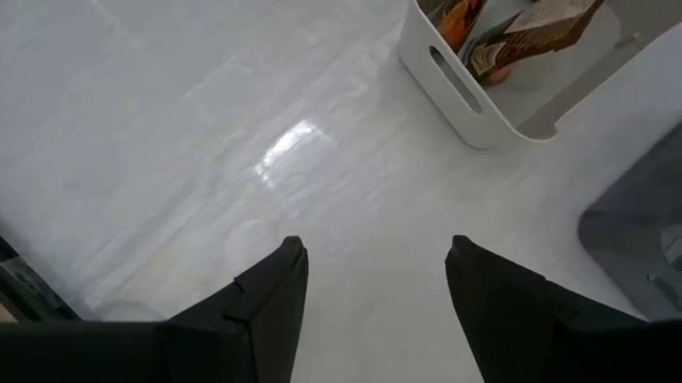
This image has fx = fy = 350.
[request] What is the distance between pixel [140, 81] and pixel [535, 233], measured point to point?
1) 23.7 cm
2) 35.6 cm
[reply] 2) 35.6 cm
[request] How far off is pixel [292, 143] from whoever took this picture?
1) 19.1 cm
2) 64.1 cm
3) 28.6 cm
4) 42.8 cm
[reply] 3) 28.6 cm
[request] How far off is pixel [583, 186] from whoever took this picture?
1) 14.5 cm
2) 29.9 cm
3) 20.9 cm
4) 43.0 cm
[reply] 2) 29.9 cm
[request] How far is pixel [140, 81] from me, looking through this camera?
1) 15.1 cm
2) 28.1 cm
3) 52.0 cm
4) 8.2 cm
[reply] 2) 28.1 cm
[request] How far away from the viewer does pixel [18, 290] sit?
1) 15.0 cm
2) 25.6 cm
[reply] 2) 25.6 cm
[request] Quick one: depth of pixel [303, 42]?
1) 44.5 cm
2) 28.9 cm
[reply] 2) 28.9 cm
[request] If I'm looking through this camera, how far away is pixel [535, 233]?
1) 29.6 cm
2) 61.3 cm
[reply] 1) 29.6 cm
